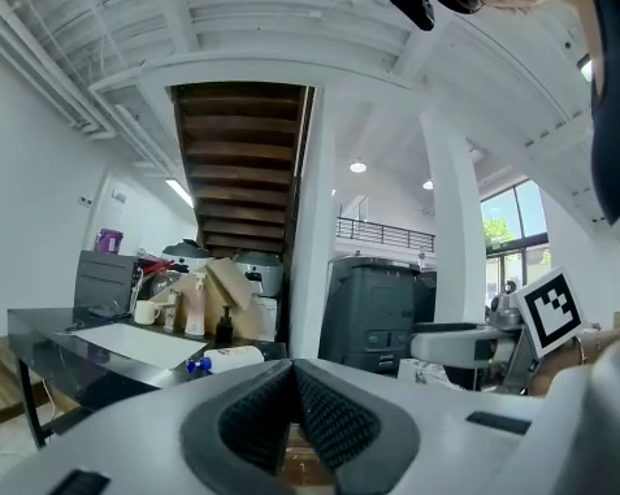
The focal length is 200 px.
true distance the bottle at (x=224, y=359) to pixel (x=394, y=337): 107 cm
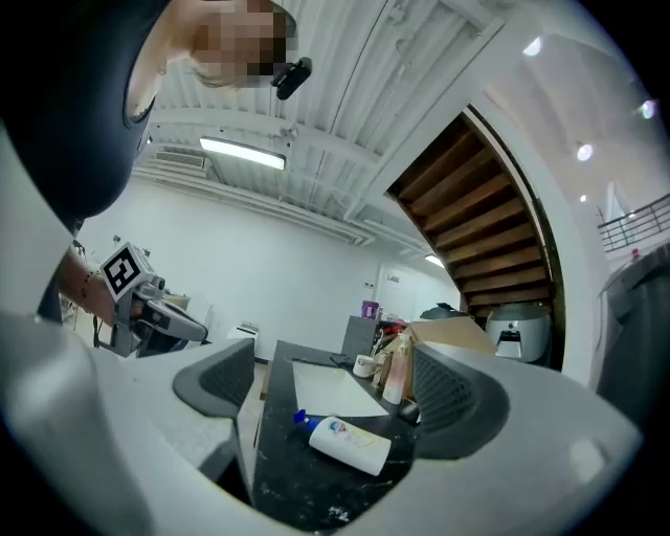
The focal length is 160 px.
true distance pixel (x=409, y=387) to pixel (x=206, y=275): 299 cm
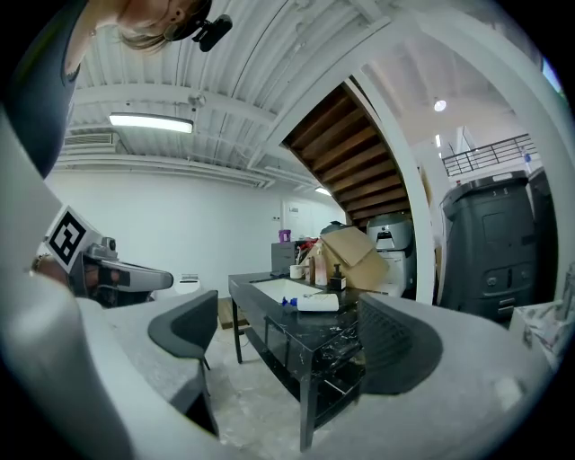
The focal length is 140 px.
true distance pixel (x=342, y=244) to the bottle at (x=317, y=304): 48 cm
